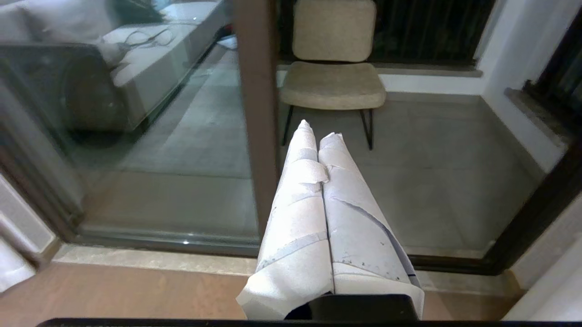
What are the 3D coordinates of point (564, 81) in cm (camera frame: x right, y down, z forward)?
(153.2, -49.1, 162.7)

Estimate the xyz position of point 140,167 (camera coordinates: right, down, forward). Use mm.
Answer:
(-528, -6, 1027)

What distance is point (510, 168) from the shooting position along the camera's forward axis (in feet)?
5.721

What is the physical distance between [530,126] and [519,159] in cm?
21.0

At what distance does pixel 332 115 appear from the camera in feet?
7.055

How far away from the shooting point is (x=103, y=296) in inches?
46.45

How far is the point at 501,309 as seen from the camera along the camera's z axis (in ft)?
3.868

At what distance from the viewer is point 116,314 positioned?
1105mm

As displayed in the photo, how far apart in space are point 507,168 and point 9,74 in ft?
7.545

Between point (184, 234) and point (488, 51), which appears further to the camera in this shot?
point (488, 51)

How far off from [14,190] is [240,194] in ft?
2.878

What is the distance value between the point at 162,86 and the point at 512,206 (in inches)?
68.96

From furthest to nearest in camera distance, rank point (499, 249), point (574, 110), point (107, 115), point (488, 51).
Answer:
point (488, 51) > point (574, 110) > point (499, 249) > point (107, 115)

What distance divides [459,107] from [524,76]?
0.419 m

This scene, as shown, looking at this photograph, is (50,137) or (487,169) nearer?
(50,137)

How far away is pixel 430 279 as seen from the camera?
1274 mm

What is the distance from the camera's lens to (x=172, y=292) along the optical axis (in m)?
1.187

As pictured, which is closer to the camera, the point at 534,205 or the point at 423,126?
the point at 534,205

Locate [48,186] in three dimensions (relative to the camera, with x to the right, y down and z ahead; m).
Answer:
(-0.931, 0.066, 1.118)

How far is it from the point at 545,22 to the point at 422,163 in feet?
3.611

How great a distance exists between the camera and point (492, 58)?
2098 millimetres

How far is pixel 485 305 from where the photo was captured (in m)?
1.197

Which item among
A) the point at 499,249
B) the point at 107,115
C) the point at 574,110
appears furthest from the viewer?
the point at 574,110
